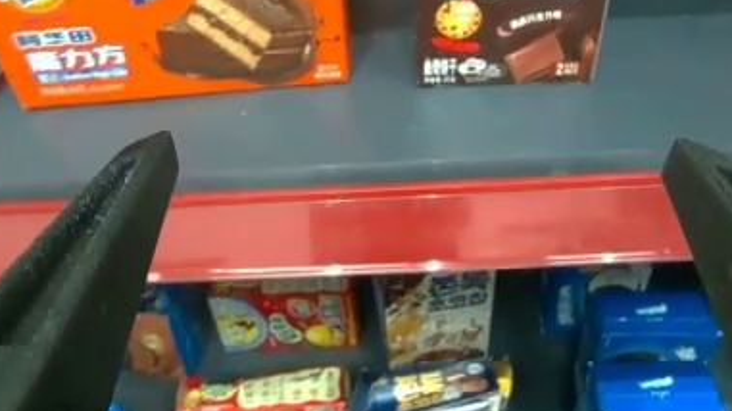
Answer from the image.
sensor-to-point at (206, 388) distance (inches): 23
the point at (195, 89) to the point at (659, 229) depth separation (inches): 2
camera-nearest of the point at (638, 327) and the point at (283, 194): point at (283, 194)
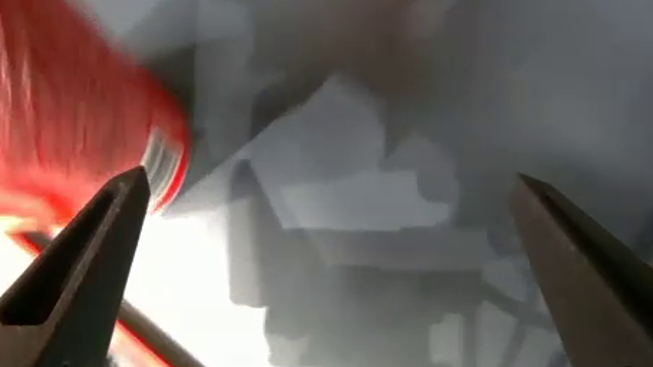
sensor-to-point at (263, 68) distance (inches): 8
